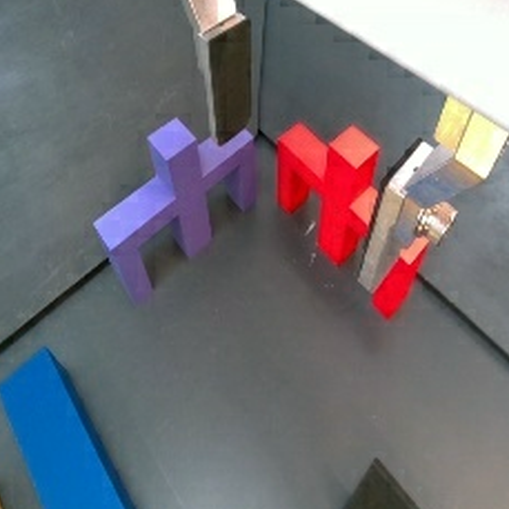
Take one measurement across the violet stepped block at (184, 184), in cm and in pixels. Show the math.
Physical size ≈ 15.5 cm
Opposite edges: (106, 253), (245, 132)
Size in the image = √((245 - 106)² + (253 - 132)²) = 184 px
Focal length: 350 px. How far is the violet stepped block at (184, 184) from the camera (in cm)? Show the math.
Distance from the camera = focal length × physical size / size in the image = 350 × 15.5 / 184 = 29.5 cm
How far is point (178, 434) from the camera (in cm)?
27.7
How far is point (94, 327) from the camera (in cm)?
32.1
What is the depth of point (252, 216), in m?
0.383
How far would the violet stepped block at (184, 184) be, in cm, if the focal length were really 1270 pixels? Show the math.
Distance from the camera = focal length × physical size / size in the image = 1270 × 15.5 / 184 = 107.0 cm
